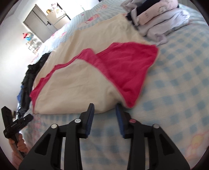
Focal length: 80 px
**Question:** distance from the point at [135, 49] to the point at [118, 128]? In inches, please.
**Answer:** 6.1

**Question:** Guess how far the point at [108, 98] is from the lens. In inches, please.
**Answer:** 4.7

**Question:** depth of the point at [94, 82]
In inches, please.
**Answer:** 6.4

**Question:** Measure the straight-line distance from the point at [149, 78] to the point at [110, 76]. In inches, please.
**Answer:** 2.8

